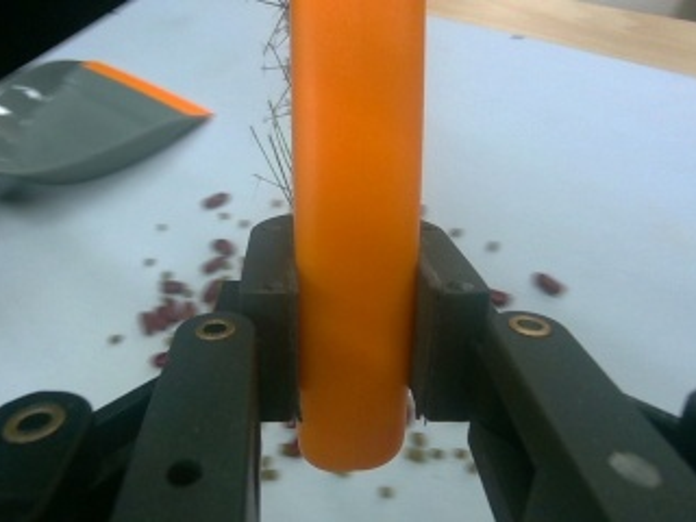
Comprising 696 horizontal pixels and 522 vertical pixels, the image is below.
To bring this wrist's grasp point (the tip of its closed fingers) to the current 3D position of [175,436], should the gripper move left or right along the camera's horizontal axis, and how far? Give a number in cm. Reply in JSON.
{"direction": "left", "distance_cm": 1.8}

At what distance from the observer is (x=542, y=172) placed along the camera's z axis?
0.294m

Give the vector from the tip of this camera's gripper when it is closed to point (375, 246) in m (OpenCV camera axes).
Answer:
(0.005, -0.009, -0.033)

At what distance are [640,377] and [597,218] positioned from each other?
9.2 cm

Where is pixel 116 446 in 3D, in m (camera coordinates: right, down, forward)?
(-0.032, 0.026, 0.062)

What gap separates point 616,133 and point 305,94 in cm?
29.4

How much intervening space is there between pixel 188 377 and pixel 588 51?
41.0cm

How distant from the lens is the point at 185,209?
309 mm

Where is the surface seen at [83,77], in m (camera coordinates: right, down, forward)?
(-0.241, -0.168, 0.409)

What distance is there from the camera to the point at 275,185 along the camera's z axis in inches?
12.32

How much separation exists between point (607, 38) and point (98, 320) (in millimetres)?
421

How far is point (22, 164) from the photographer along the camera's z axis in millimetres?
346

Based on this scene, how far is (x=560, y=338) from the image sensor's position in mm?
72

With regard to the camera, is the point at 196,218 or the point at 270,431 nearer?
the point at 270,431

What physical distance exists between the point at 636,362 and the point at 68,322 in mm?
297

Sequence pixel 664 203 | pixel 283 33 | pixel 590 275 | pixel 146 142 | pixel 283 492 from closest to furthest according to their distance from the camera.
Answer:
pixel 283 492
pixel 590 275
pixel 664 203
pixel 146 142
pixel 283 33

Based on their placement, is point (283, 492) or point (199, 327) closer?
point (199, 327)

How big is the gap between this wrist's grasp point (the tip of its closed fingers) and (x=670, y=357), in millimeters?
183

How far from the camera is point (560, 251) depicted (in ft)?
0.852

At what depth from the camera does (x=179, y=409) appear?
0.180 ft

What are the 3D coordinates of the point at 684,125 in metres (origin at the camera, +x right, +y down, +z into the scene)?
(0.204, -0.083, 0.305)

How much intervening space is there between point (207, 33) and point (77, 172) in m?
0.208

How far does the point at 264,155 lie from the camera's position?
332 millimetres

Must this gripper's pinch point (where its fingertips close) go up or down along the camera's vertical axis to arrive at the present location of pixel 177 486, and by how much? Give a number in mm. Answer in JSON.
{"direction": "down", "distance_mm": 17}

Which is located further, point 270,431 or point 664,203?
point 664,203

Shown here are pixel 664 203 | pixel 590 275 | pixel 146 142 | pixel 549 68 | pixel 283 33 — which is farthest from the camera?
pixel 283 33

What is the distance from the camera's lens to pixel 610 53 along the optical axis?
36.9 centimetres
